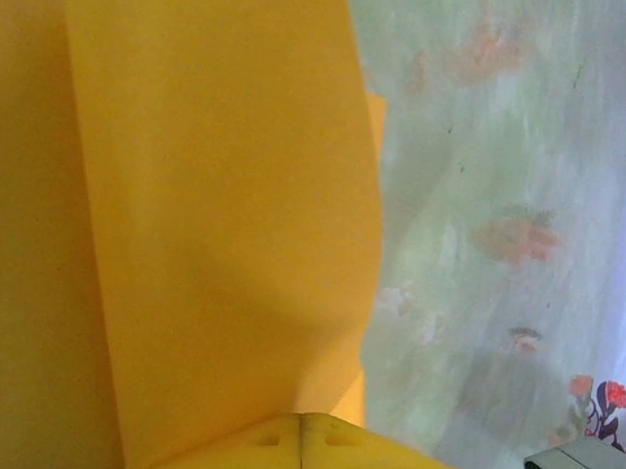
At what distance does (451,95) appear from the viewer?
150mm

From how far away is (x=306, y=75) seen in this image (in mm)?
87

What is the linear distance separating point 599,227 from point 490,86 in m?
0.33

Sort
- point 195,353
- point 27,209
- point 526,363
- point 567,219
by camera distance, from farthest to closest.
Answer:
point 567,219 > point 526,363 > point 195,353 > point 27,209

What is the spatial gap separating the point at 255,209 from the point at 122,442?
0.04 m

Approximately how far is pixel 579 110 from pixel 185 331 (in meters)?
0.31

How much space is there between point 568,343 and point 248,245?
0.38m

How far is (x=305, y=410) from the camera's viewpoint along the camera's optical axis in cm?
9.9

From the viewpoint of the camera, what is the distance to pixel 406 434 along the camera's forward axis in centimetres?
15.2

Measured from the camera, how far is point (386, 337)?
134 mm

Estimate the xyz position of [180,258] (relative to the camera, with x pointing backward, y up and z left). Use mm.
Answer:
(-72, -3, 19)

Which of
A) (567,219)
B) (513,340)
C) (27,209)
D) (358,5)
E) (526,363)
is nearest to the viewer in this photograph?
(27,209)

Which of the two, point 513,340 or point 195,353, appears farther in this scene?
point 513,340

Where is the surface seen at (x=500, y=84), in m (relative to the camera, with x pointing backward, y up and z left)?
(-0.186, 0.054, -0.067)

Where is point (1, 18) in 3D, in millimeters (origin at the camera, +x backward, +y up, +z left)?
(-52, 22, 32)

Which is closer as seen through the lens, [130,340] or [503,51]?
[130,340]

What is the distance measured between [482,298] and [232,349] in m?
0.14

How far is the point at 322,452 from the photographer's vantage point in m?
0.07

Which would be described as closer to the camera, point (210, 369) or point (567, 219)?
point (210, 369)

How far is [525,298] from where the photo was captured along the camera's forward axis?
25.6cm

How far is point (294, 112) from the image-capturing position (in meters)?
0.09

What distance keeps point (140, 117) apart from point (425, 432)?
141 millimetres

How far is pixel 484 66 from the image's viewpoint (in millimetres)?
169
